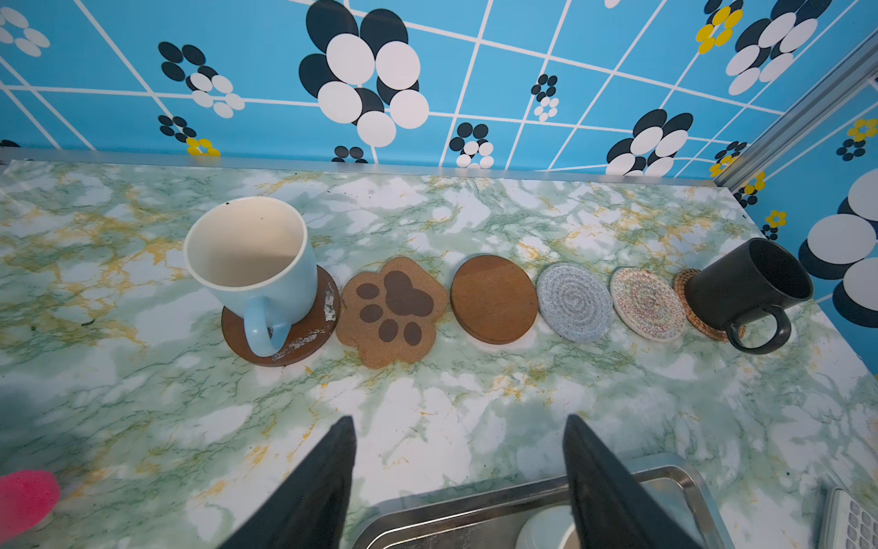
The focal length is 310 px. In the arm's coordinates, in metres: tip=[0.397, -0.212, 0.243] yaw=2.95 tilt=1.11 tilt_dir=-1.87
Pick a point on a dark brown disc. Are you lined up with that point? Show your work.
Dark brown disc: at (304, 341)
Going straight down, the gripper lands at: (399, 473)
Offset right in the picture ≈ -0.109 m
Offset up in the picture ≈ 0.106 m
Picture right, in the arm's axes = (cos(yaw), sin(yaw)) = (cos(2.95), sin(2.95)) = (-0.982, 0.190)
Picture up, in the arm's axes = (-sin(yaw), cos(yaw)) = (-0.190, -0.982)
Move = offset right · picture right + offset up · picture up = -0.109 · (-0.982, 0.190) + 0.106 · (-0.190, -0.982) = (0.087, -0.125) m
New position = tip + move = (0.397, -0.212) + (0.087, -0.125) = (0.484, -0.337) m
Length of the move = √(0.087² + (-0.125)²) = 0.152 m
Lined up (within 0.02 m)? 0.152 ≥ 0.02, so no
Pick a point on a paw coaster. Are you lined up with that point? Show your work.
Paw coaster: at (389, 314)
Going straight down, the gripper lands at: (399, 473)
Offset right in the picture ≈ -0.026 m
Offset up in the picture ≈ 0.143 m
Picture right, in the arm's axes = (cos(yaw), sin(yaw)) = (cos(2.95), sin(2.95)) = (-0.982, 0.190)
Picture up, in the arm's axes = (-sin(yaw), cos(yaw)) = (-0.190, -0.982)
Move = offset right · picture right + offset up · picture up = -0.026 · (-0.982, 0.190) + 0.143 · (-0.190, -0.982) = (-0.002, -0.145) m
New position = tip + move = (0.397, -0.212) + (-0.002, -0.145) = (0.395, -0.357) m
Length of the move = √((-0.002)² + (-0.145)²) = 0.145 m
Lined up (within 0.02 m)? 0.145 ≥ 0.02, so no
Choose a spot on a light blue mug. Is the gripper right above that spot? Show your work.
Light blue mug: at (253, 251)
Going straight down, the gripper lands at: (399, 473)
Offset right in the picture ≈ -0.158 m
Offset up in the picture ≈ 0.160 m
Picture right, in the arm's axes = (cos(yaw), sin(yaw)) = (cos(2.95), sin(2.95)) = (-0.982, 0.190)
Picture up, in the arm's axes = (-sin(yaw), cos(yaw)) = (-0.190, -0.982)
Move = offset right · picture right + offset up · picture up = -0.158 · (-0.982, 0.190) + 0.160 · (-0.190, -0.982) = (0.125, -0.187) m
New position = tip + move = (0.397, -0.212) + (0.125, -0.187) = (0.522, -0.399) m
Length of the move = √(0.125² + (-0.187)²) = 0.225 m
Lined up (within 0.02 m)? 0.225 ≥ 0.02, so no
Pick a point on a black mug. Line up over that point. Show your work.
Black mug: at (746, 285)
Going straight down, the gripper lands at: (399, 473)
Offset right in the picture ≈ 0.389 m
Offset up in the picture ≈ 0.176 m
Picture right, in the arm's axes = (cos(yaw), sin(yaw)) = (cos(2.95), sin(2.95)) = (-0.982, 0.190)
Picture up, in the arm's axes = (-sin(yaw), cos(yaw)) = (-0.190, -0.982)
Move = offset right · picture right + offset up · picture up = 0.389 · (-0.982, 0.190) + 0.176 · (-0.190, -0.982) = (-0.415, -0.099) m
New position = tip + move = (0.397, -0.212) + (-0.415, -0.099) = (-0.018, -0.311) m
Length of the move = √((-0.415)² + (-0.099)²) = 0.427 m
Lined up to begin with (within 0.02 m)? 0.427 ≥ 0.02, so no
